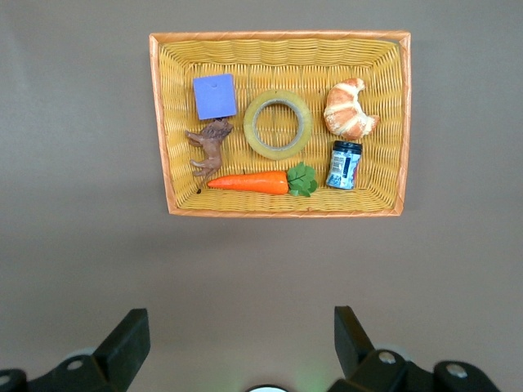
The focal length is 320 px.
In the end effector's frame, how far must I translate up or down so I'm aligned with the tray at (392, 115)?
151 mm up
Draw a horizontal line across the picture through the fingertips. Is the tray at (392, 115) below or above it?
above
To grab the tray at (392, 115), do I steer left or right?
right
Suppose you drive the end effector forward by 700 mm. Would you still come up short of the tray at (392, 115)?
no
